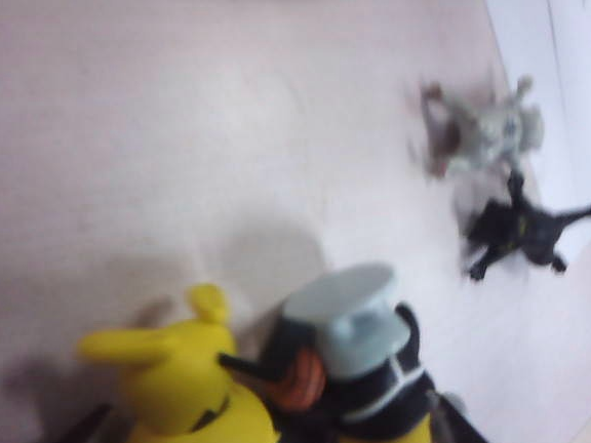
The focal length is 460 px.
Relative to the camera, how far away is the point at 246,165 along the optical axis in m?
0.122

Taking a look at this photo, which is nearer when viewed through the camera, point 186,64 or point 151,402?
point 151,402

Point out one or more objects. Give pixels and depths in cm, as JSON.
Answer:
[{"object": "yellow doll", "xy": [179, 384], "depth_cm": 8.4}, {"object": "rounded pale blue doll", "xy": [353, 320], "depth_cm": 11.7}]

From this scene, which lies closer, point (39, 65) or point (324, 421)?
point (39, 65)

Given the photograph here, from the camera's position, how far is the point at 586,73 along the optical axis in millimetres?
239

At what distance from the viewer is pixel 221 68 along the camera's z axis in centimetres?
11.8

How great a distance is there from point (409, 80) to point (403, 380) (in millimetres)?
99

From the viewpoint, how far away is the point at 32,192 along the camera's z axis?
0.094m

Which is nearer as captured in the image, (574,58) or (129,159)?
(129,159)

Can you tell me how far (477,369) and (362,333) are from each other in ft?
0.295

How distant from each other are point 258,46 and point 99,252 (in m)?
0.066

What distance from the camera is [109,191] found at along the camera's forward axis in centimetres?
10.2

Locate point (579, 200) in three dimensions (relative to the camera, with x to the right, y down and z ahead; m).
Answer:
(0.144, -0.011, 0.233)

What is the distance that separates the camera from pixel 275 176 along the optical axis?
0.127 meters

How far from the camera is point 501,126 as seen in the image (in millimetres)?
169

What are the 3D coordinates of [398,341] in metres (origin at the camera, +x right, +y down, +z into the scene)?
(0.027, 0.031, 0.118)

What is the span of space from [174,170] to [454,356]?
124 mm

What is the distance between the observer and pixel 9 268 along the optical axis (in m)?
0.092
